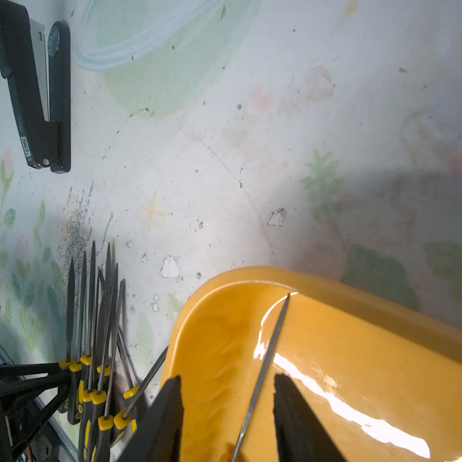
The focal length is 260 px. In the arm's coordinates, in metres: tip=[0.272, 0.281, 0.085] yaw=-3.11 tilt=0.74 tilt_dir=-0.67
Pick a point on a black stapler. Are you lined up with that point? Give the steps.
Black stapler: at (35, 88)
Spot straight below the gripper: (289, 330)
Error right in the image ≈ -0.258 m
Error up in the image ≈ 0.191 m
Image right, in the arm's axes = (cos(yaw), sin(yaw)) = (cos(-3.11), sin(-3.11)) = (-1.000, -0.032)
Image up, in the arm's axes = (-sin(yaw), cos(yaw)) = (0.032, -1.000)
Move = error right × image right + error up × image up = -0.258 × (-1.000, -0.032) + 0.191 × (0.032, -1.000) = (0.264, -0.183) m
Target = tip + move = (0.272, 0.281) + (0.264, -0.183) = (0.536, 0.098) m
Distance to move = √(0.264² + (-0.183)²) = 0.321 m
Lined up (within 0.02 m)? 0.321 ≥ 0.02, so no
